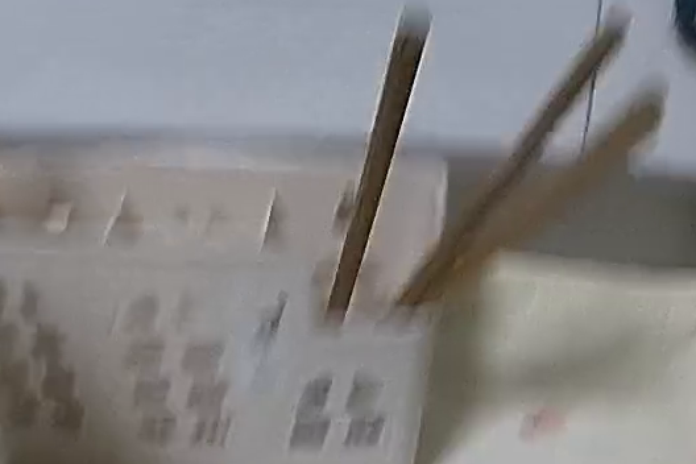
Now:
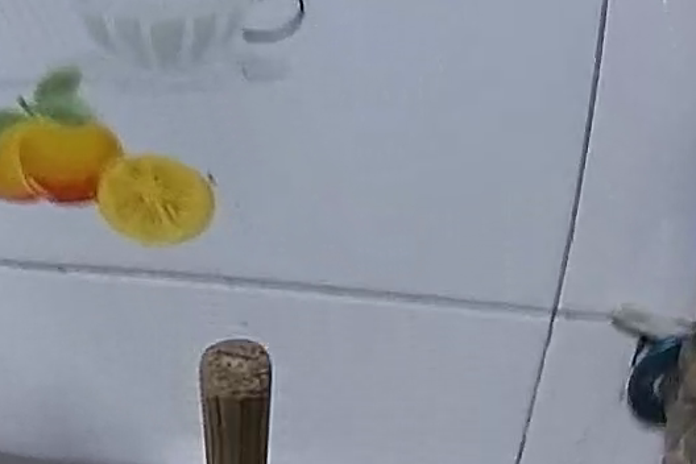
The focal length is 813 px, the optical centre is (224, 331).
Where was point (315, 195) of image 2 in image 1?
out of view
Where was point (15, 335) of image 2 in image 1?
[142, 4]
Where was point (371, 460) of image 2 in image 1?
[462, 101]
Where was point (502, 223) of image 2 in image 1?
out of view
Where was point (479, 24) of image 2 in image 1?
out of view
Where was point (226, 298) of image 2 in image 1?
out of view
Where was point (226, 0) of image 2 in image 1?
out of view
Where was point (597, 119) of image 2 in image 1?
out of view
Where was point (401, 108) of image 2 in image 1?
out of view
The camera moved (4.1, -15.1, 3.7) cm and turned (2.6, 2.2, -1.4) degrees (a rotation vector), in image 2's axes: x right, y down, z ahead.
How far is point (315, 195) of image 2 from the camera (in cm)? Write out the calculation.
In image 1: out of view, so can't triangulate
Depth by eye: about 28.9 cm
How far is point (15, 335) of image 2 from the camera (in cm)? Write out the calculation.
In image 1: (142, 4)
Lens distortion: too large to triangulate
Depth by eye: about 35.5 cm
